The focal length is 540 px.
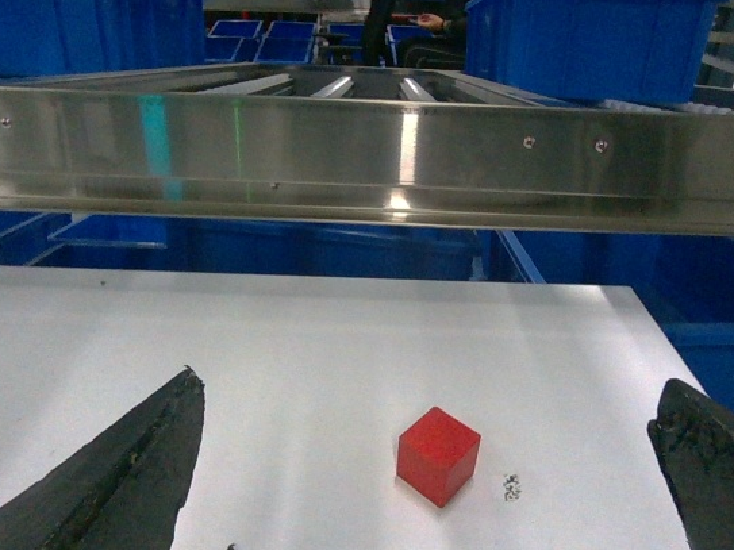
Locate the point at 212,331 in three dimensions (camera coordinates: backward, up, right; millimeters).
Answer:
(-464, -48, -131)

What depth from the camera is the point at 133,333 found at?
461 millimetres

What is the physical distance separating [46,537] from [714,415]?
0.094 meters

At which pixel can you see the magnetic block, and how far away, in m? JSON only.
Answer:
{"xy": [437, 456], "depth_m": 0.309}

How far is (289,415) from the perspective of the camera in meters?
0.384

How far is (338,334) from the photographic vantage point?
1.517ft

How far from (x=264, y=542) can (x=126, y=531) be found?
0.256m

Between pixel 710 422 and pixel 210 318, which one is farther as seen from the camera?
pixel 210 318

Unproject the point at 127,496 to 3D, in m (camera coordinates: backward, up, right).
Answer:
(-0.075, -0.031, -0.033)

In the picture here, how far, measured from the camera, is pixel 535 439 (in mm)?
367

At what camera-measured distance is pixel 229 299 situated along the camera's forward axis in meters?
0.504

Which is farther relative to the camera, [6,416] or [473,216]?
[473,216]

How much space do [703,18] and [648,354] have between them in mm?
715

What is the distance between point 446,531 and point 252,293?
0.287 m

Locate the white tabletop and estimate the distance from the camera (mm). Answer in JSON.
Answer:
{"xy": [276, 341], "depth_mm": 454}

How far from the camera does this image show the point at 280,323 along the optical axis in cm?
47.4

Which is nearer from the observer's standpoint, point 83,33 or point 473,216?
point 473,216

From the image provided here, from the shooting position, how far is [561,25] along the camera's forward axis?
869mm

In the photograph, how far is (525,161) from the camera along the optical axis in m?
0.434
